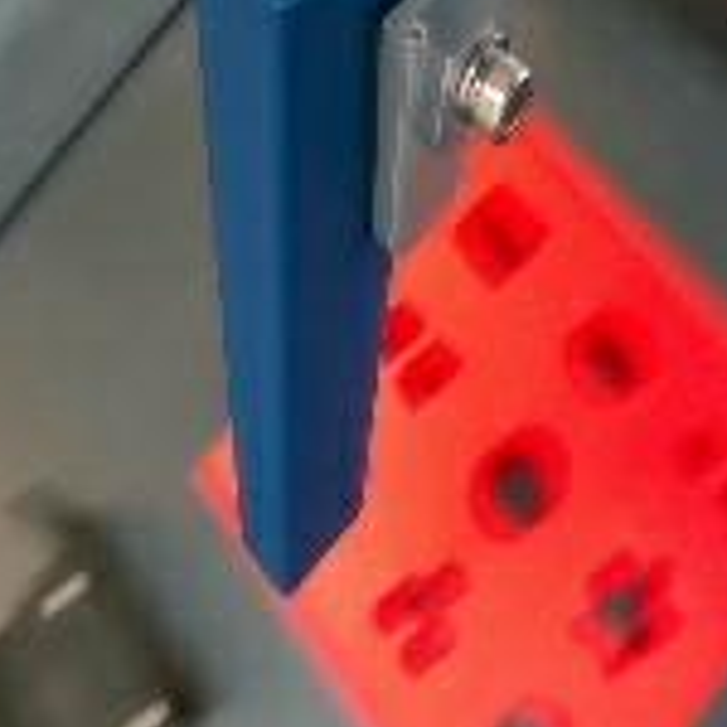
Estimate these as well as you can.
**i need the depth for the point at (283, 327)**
14.2 cm from the camera.

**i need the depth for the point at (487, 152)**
42.3 cm from the camera.

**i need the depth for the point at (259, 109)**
11.2 cm from the camera.

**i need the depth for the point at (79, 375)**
48.6 cm from the camera.

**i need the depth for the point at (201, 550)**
45.2 cm from the camera.

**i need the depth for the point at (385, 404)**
40.2 cm from the camera.

